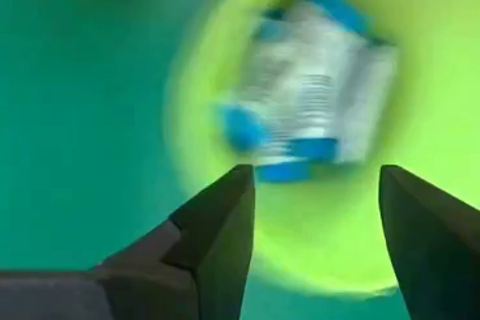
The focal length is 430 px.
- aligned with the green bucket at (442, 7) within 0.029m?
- no
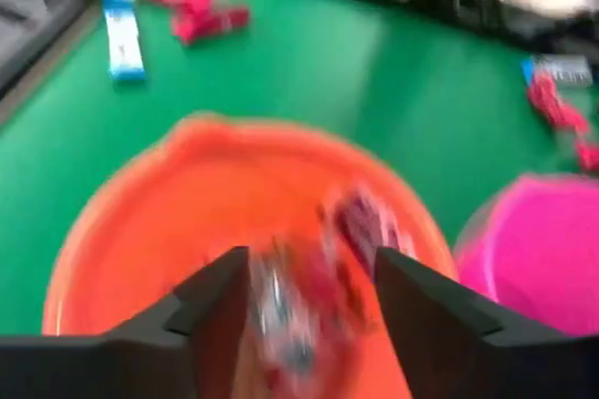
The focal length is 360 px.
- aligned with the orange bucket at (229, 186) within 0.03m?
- no
